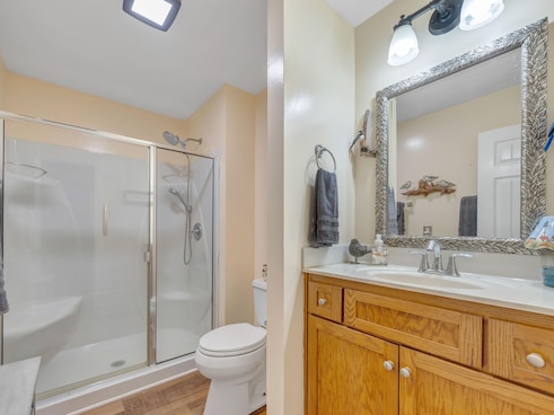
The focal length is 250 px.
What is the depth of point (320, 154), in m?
1.31
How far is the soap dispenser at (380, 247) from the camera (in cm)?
136.3
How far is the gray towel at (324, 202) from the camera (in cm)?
123.2
